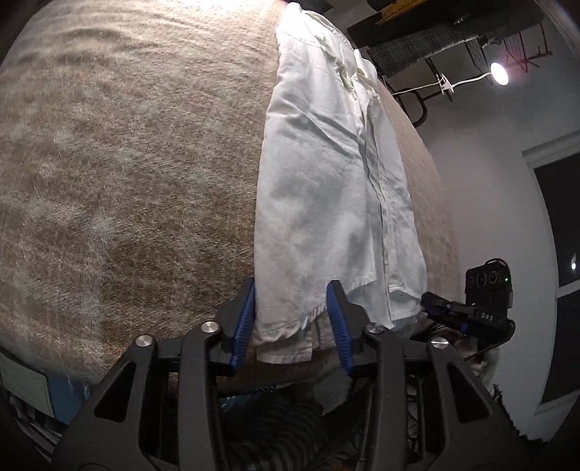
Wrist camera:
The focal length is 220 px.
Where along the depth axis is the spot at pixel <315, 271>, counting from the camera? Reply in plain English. 139 millimetres or so.
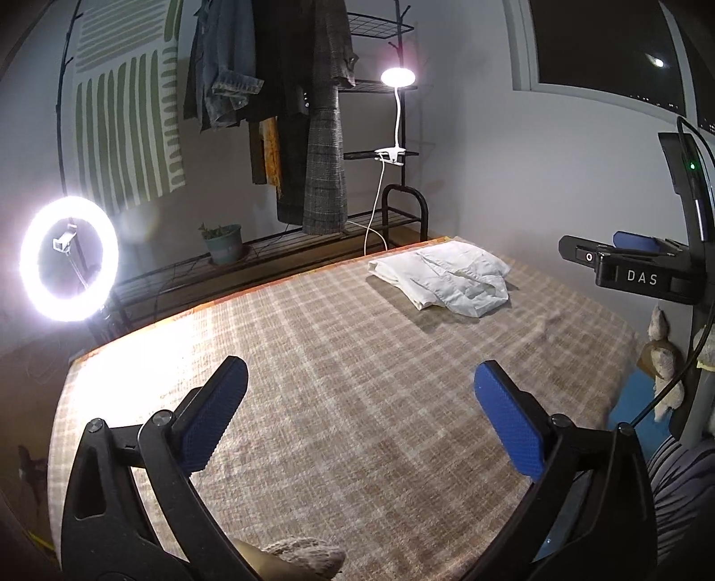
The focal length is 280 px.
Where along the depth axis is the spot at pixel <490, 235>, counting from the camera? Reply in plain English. 1280 millimetres or so.
